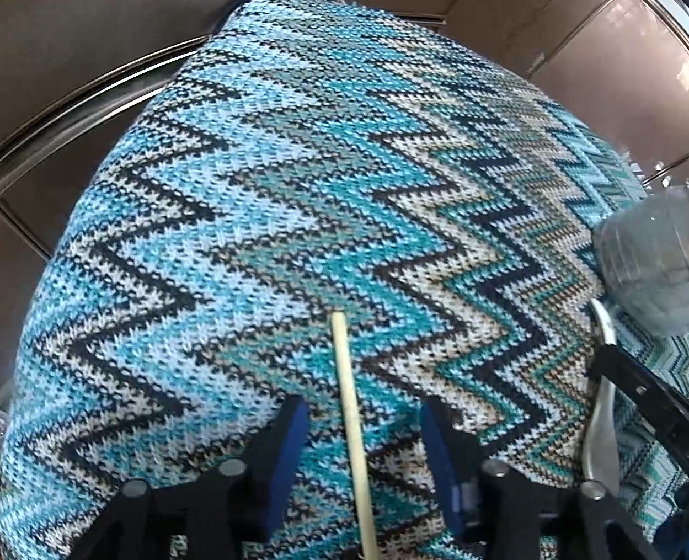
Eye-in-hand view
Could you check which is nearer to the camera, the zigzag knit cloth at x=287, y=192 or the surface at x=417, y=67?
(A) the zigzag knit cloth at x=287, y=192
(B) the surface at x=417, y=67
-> A
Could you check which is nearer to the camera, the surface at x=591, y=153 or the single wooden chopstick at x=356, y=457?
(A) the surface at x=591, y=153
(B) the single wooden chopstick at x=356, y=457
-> B
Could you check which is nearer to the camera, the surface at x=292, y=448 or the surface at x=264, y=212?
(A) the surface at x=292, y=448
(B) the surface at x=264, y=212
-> A
